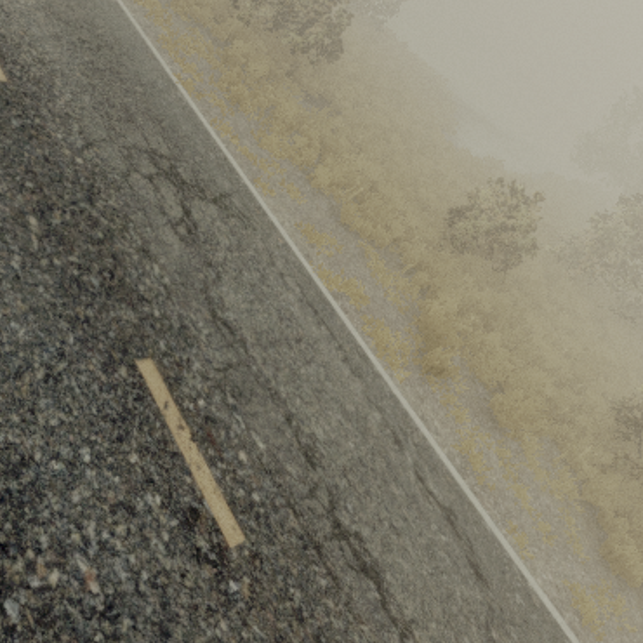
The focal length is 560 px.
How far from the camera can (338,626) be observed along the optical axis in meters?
4.82

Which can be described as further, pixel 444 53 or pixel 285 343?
pixel 444 53

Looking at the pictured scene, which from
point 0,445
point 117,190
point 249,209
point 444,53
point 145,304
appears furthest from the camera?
point 444,53

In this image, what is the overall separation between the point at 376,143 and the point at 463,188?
3.94m

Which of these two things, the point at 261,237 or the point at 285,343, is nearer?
the point at 285,343

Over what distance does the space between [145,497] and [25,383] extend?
1285 mm

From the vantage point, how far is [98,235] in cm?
560

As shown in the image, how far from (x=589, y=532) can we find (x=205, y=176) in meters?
7.71

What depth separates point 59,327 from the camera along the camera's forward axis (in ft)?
15.2

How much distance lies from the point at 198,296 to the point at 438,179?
11.6m

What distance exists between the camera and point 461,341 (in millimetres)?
10166

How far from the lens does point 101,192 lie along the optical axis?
239 inches

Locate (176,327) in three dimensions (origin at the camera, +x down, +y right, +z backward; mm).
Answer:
(45, -1500, -5580)

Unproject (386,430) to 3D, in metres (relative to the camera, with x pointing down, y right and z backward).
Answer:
(1.26, 0.73, -7.01)

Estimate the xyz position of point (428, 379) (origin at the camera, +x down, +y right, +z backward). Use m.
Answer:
(0.82, 1.56, -8.87)

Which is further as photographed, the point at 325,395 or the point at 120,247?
the point at 325,395

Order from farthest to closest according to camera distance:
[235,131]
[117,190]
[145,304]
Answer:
[235,131]
[117,190]
[145,304]

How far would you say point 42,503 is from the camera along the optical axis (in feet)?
12.4

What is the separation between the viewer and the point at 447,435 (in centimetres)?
823

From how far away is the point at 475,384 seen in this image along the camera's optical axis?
9793 mm

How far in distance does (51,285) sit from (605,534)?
28.9 ft
